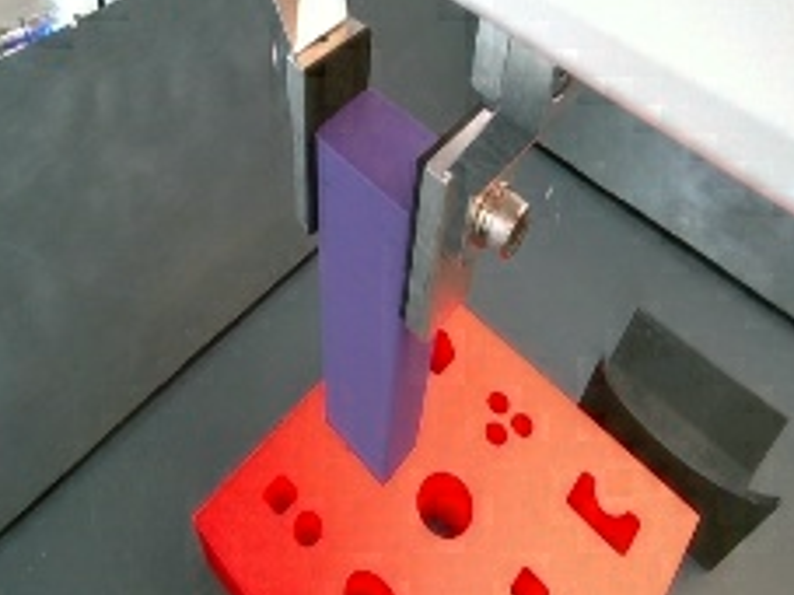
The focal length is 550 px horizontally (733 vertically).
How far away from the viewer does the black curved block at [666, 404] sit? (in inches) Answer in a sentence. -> The black curved block at [666, 404] has a depth from the camera of 17.5 inches.
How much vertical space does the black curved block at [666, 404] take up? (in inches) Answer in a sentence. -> As it sits, the black curved block at [666, 404] is 2.5 inches tall.
